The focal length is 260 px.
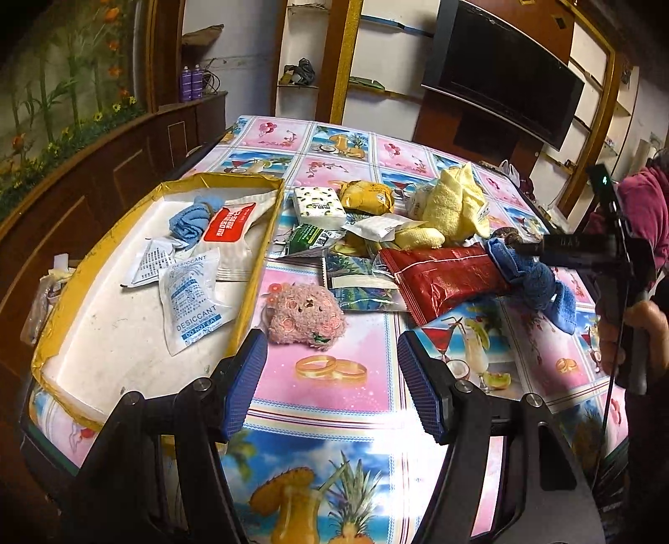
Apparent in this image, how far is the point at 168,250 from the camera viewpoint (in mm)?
224

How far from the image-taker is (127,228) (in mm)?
232

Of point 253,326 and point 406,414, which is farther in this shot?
point 253,326

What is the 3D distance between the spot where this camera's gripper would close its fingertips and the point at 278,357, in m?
0.076

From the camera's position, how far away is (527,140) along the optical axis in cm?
132.5

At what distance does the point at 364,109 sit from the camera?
1.379 m

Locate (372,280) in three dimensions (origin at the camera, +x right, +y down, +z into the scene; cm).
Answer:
(3.8, 0.6, 23.6)

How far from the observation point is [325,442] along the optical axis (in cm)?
14.6

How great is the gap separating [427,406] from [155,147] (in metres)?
1.478

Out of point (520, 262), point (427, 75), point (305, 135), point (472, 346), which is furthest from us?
point (427, 75)

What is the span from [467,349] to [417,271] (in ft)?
0.297

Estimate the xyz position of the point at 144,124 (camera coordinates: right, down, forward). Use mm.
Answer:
(-892, -711, 834)

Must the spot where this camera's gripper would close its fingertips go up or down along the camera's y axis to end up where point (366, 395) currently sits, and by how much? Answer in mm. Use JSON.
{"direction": "down", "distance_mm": 55}

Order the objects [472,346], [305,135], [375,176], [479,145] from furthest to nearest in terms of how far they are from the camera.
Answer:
[479,145], [305,135], [375,176], [472,346]

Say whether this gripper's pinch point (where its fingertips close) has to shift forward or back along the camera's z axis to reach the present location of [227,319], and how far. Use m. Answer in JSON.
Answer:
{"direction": "forward", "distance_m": 0.056}

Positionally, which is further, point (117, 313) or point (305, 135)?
point (305, 135)

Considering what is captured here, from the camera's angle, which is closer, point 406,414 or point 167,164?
point 406,414

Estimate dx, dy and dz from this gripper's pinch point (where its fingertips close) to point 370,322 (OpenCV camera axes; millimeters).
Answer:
(34, 8, 92)

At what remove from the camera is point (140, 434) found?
0.045 metres

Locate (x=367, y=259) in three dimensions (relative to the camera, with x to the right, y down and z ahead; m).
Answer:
(0.037, -0.014, 0.259)

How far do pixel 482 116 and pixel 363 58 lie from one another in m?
0.876

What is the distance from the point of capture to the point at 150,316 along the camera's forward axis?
0.186 metres

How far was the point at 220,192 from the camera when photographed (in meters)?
0.296

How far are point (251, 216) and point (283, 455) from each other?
0.683 feet

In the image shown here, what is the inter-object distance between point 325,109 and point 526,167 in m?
1.603

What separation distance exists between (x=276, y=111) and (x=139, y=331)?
148.5cm

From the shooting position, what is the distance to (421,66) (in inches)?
44.57
